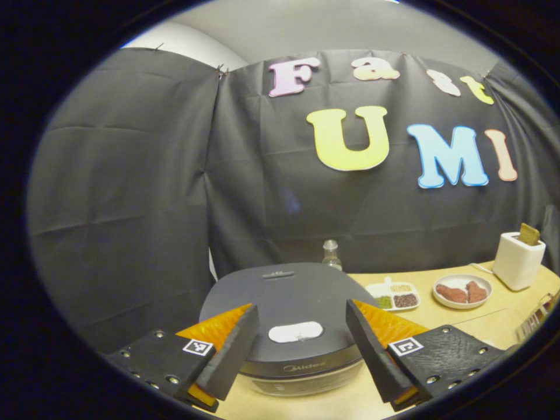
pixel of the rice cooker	x=294, y=306
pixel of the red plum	not in frame
